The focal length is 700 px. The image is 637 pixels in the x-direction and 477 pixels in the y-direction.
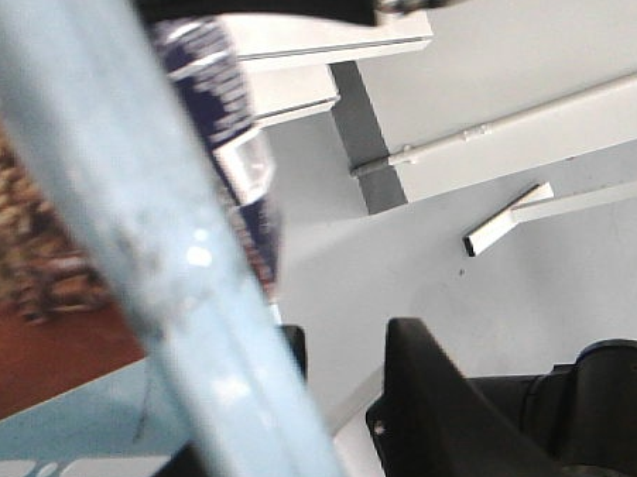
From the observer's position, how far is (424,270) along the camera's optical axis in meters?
1.656

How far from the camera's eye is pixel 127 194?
0.200 feet

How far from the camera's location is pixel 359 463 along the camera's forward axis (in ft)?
1.339

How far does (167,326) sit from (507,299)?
1893 millimetres

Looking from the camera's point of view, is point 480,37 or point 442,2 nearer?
point 442,2

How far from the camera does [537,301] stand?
6.484ft

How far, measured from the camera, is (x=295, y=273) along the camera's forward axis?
4.570ft

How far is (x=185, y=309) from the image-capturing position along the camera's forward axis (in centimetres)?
6.2

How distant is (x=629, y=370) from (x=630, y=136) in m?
0.920

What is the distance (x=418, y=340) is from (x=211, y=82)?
86 millimetres

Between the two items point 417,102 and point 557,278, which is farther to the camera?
point 557,278

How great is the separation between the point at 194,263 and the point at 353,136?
4.746ft

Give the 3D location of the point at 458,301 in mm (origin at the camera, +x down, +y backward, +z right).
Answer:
(157, -1729, 350)

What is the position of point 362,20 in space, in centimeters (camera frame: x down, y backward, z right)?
(-5.5, -17.1, 1.1)

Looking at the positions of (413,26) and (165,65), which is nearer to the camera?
(165,65)

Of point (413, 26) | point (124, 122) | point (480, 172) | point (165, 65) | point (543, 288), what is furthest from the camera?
point (543, 288)

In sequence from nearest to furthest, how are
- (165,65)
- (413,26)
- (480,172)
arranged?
(165,65), (413,26), (480,172)

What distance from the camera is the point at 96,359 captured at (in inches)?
7.35

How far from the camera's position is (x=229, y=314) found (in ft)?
0.211

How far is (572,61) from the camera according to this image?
1155 mm

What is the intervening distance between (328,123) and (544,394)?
1211mm

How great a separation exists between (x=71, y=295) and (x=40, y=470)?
111 millimetres

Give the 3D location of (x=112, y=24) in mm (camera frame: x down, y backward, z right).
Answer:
(-19, -62, -18)
